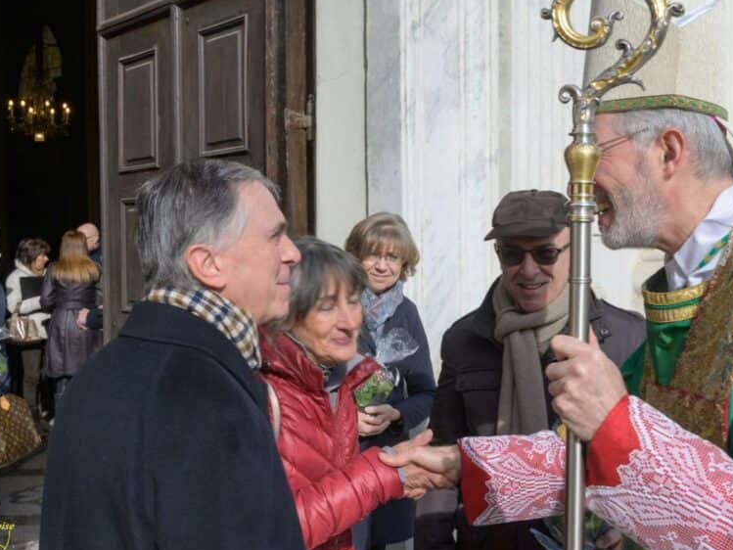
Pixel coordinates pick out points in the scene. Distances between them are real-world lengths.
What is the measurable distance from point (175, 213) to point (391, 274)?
199 cm

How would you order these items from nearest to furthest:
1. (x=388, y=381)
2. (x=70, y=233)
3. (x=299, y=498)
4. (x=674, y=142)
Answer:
(x=674, y=142) < (x=299, y=498) < (x=388, y=381) < (x=70, y=233)

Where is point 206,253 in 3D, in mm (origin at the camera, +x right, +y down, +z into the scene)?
(-282, -37, 1662)

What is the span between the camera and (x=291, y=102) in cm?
403

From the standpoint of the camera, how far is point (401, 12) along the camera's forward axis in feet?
12.6

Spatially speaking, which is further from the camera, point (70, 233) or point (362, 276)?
point (70, 233)

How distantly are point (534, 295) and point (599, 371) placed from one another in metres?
1.24

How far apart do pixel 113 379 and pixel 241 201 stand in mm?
401

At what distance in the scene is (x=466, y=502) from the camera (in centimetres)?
208

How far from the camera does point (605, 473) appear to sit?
1.52 meters

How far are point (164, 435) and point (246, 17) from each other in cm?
301

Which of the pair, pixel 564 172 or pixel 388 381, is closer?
pixel 388 381

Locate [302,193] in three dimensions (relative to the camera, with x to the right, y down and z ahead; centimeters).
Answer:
(-28, -36, 412)

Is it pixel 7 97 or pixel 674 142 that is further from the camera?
pixel 7 97

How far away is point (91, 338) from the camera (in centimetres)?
762

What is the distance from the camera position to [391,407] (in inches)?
133

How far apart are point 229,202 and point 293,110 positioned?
7.98ft

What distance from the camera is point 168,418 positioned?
4.71 feet

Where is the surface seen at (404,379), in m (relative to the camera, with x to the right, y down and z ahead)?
(0.15, 0.40, 3.57)

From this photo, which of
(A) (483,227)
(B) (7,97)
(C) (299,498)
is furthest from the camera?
(B) (7,97)

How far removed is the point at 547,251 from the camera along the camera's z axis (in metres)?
2.77

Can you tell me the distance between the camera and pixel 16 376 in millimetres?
8863

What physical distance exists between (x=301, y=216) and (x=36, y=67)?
9520mm
